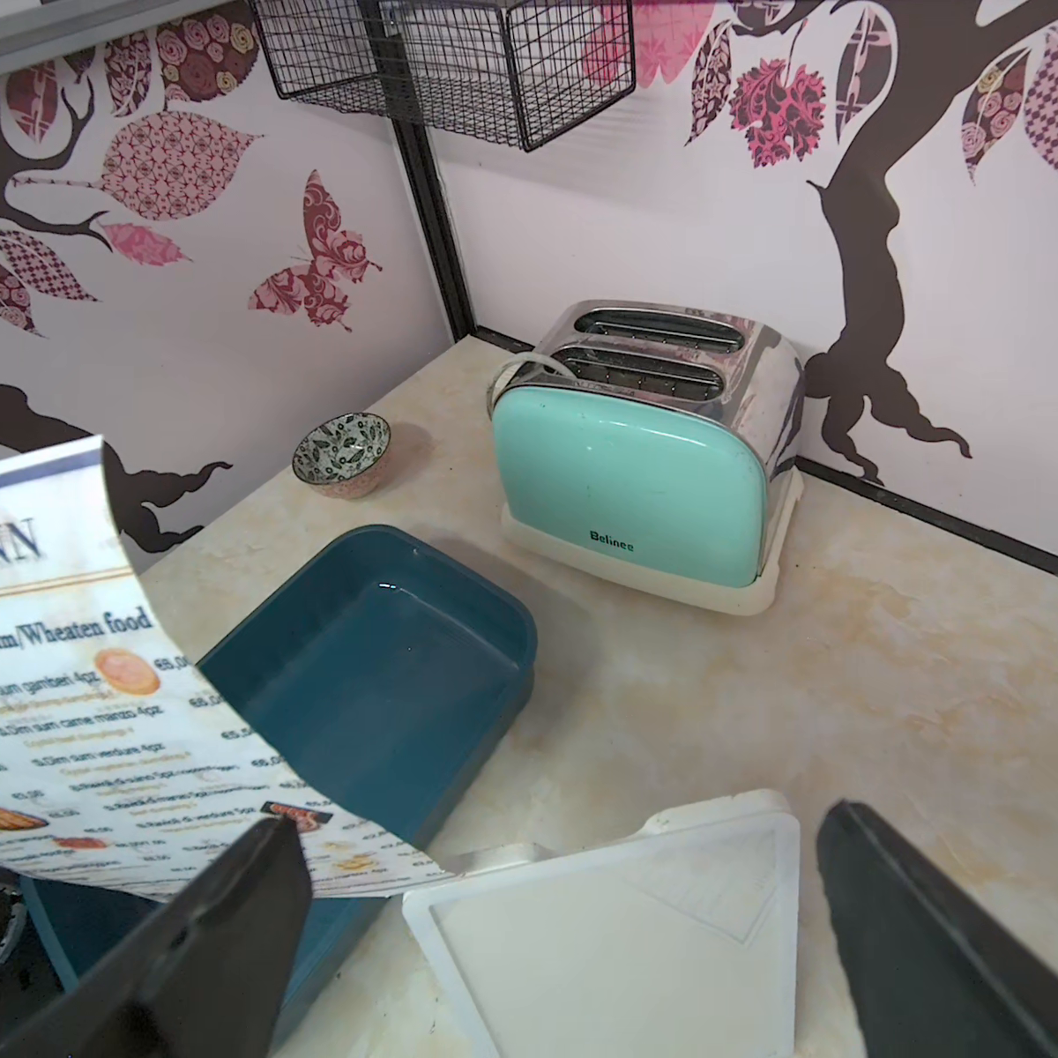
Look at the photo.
Give your best guess for how wide the patterned bowl is.
I'd say 102 millimetres.
Which is nearer to us in this shot, the mint toaster or the dark teal tray?
The mint toaster sits closer.
Give me the depth of the patterned bowl.
It's about 728 millimetres away.
